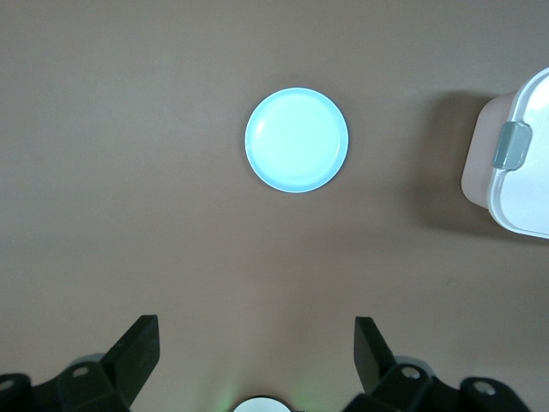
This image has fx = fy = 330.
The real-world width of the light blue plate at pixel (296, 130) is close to 18.5 centimeters.
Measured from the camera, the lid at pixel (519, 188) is 46.8 centimeters away.
